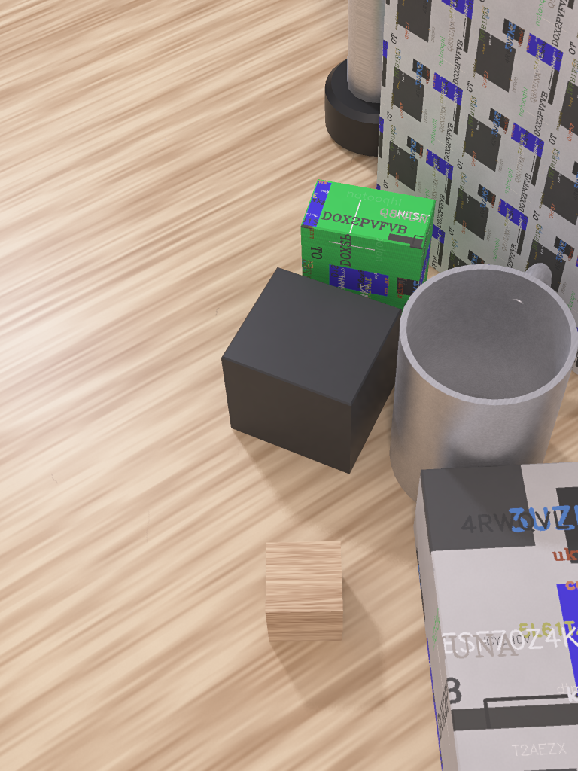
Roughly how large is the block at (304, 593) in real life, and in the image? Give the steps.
Real span ≈ 4.8 cm
Edges: (304, 542), (304, 641)
Span in pixels = 641 - 542 = 99 px
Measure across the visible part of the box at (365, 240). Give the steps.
Real span ≈ 5.6 cm
Edges: (356, 293), (374, 189)
Span in pixels = sqrt((374 - 356)^2 + (293 - 189)^2) = 106 px
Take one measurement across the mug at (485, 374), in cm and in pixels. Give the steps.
Real span ≈ 9.4 cm
Edges: (478, 466), (494, 265)
Span in pixels = sqrt((494 - 478)^2 + (466 - 265)^2) = 202 px
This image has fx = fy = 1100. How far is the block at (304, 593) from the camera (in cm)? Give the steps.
Distance from the camera = focal length * real span / span in pixels = 1100 * 4.8 / 99 = 53.3 cm
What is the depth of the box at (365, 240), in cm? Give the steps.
Distance from the camera = focal length * real span / span in pixels = 1100 * 5.6 / 106 = 58.1 cm
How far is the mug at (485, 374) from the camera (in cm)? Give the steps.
Distance from the camera = focal length * real span / span in pixels = 1100 * 9.4 / 202 = 51.2 cm
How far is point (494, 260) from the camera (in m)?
0.598
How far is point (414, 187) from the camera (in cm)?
61.4
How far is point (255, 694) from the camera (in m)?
0.507
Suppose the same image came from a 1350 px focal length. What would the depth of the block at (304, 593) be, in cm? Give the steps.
Distance from the camera = focal length * real span / span in pixels = 1350 * 4.8 / 99 = 65.5 cm
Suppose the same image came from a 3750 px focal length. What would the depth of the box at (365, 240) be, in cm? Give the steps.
Distance from the camera = focal length * real span / span in pixels = 3750 * 5.6 / 106 = 198.1 cm
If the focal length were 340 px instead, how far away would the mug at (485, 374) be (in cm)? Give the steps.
Distance from the camera = focal length * real span / span in pixels = 340 * 9.4 / 202 = 15.8 cm
